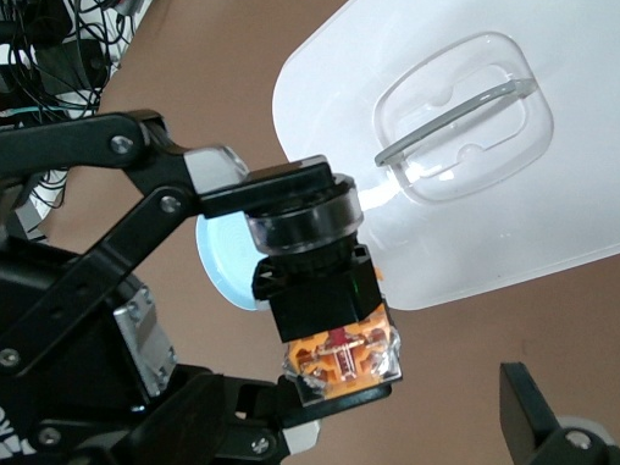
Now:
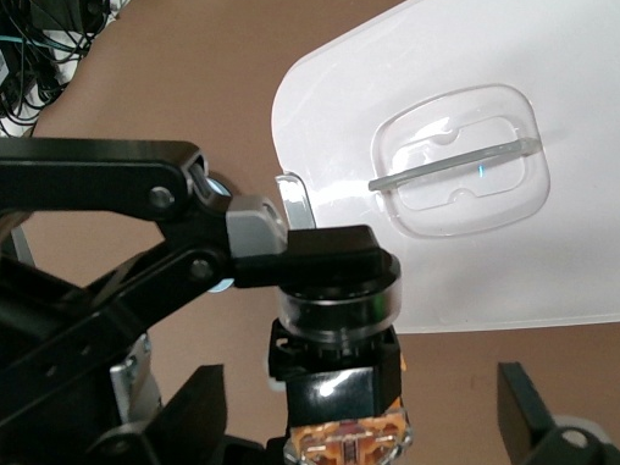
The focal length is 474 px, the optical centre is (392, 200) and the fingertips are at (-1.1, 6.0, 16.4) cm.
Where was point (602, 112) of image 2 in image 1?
[589, 34]
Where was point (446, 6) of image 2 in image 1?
out of view
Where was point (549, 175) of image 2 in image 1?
[550, 110]
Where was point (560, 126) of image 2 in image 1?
[551, 58]
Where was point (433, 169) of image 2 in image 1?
[433, 127]
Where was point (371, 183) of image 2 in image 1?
[377, 157]
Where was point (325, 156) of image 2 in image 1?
[331, 145]
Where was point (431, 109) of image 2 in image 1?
[423, 73]
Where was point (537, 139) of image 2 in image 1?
[531, 78]
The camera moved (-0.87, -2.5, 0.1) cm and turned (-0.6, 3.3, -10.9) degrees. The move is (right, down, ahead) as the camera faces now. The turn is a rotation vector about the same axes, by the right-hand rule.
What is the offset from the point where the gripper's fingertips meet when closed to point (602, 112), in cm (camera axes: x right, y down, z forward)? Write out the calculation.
In image 1: (589, 34)
Lens distortion: small
Without the rotation = (589, 34) rotated by (0.6, -3.3, 10.9) degrees = (586, 69)
Shift in y = 69 − 112 = -43 px
Pixels from centre = 69 − 200 = -131 px
Depth = (focal length × move down − pixels from centre × move ahead) ÷ shift = (474 × (-2.5) − (-131) × 0.1) ÷ (-43) = (-1185 − (-13.1)) ÷ (-43) = -1171.9 ÷ (-43) = 27.3 cm
Right of the camera ≈ 12.2 cm
Down from the camera ≈ -5.1 cm
From the fingertips = (right, down, depth) − fingertips = (12.2, -5.1, 27.3) − (-1.1, 6.0, 16.4) = (13.3, -11.1, 10.9) cm
Between the fingers? no
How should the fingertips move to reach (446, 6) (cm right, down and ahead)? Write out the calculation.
In image 1: out of view, so can't triangulate
Estimated depth ≈ 30.9 cm
Right of the camera = (x − centre x) × depth ÷ focal length = (446 − 392) × 30.9 ÷ 474 = 3.5 cm
Down from the camera = (y − centre y) × depth ÷ focal length = (6 − 200) × 30.9 ÷ 474 = -12.6 cm
From the fingertips = (right, down, depth) − fingertips = (3.5, -12.6, 30.9) − (-1.1, 6.0, 16.4) = (4.6, -18.6, 14.5) cm
Between the fingers? no
